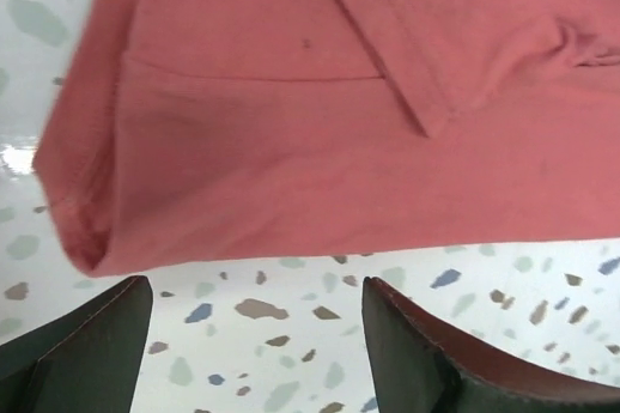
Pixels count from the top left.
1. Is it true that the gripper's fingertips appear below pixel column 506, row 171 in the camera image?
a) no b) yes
b
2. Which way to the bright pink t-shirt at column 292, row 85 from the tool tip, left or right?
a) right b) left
a
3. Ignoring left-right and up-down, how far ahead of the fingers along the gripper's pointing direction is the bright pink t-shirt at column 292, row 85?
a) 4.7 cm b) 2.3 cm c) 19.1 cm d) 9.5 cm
d
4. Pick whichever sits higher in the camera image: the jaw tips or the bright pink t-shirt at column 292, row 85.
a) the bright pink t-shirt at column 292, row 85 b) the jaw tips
a
